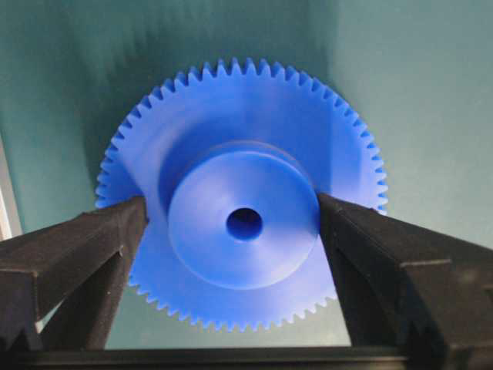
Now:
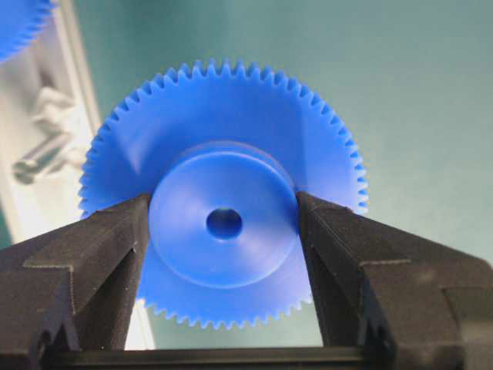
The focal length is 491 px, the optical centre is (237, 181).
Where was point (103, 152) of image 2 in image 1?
moved
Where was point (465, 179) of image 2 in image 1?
out of view
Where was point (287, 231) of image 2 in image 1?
moved
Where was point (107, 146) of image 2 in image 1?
moved
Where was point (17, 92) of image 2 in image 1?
out of view
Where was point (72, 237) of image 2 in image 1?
on the gripper
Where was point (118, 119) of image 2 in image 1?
moved
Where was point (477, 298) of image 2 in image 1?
on the gripper
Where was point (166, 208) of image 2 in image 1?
moved
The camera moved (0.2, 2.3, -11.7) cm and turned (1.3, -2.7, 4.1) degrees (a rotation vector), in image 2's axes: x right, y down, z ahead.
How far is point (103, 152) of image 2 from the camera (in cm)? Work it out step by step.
Match in image 1: it moved, so can't triangulate
Depth ≈ 16.9 cm
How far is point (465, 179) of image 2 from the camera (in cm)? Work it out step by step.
Match in image 1: out of view, so can't triangulate
Depth ≈ 31.3 cm
